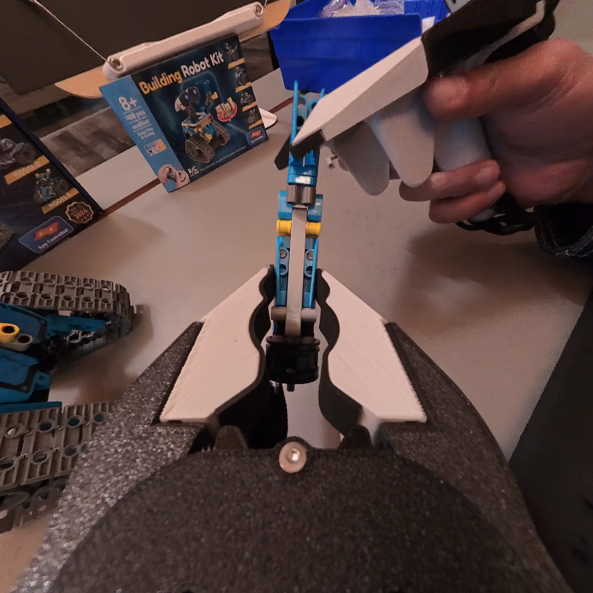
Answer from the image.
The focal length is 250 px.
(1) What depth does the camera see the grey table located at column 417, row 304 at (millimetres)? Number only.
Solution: 210
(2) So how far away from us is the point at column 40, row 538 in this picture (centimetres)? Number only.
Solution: 16.2
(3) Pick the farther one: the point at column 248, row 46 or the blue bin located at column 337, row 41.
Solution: point at column 248, row 46
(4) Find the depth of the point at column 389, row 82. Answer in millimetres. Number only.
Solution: 105
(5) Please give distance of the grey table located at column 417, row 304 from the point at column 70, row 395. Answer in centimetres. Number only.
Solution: 30.8
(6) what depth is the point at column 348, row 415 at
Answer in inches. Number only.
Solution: 2.7
